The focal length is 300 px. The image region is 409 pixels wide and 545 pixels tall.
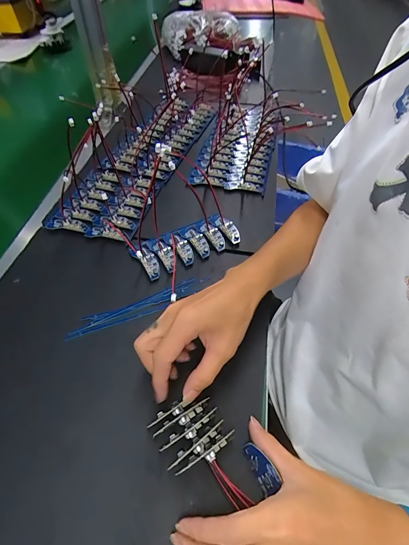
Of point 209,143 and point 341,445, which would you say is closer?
point 341,445

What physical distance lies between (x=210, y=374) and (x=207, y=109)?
646 mm

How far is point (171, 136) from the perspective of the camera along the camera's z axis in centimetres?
61.4

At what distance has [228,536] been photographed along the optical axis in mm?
223

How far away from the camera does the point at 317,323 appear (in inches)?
15.39

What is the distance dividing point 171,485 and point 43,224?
40.0 cm

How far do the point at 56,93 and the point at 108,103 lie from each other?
0.441 metres

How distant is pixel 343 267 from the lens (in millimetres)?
335

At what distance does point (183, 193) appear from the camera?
22.45 inches

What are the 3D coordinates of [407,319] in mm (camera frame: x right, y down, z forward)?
(178, 41, 263)

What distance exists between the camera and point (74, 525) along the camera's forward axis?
10.38 inches

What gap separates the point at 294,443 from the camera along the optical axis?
422 mm

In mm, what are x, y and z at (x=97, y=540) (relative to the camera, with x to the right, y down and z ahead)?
(-91, 230, 257)

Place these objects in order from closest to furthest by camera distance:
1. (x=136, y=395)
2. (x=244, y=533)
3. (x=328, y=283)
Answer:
(x=244, y=533) → (x=136, y=395) → (x=328, y=283)

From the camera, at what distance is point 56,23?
38.89 inches

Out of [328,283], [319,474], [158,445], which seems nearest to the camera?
[319,474]

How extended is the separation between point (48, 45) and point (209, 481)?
104.1cm

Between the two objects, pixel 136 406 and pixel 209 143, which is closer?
pixel 136 406

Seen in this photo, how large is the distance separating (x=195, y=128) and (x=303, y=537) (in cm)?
67.4

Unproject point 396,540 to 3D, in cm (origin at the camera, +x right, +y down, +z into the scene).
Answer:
(13.9, 19.4, 21.7)

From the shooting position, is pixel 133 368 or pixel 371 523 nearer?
pixel 371 523

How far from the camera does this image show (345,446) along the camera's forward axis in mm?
379

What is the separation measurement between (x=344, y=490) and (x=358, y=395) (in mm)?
127
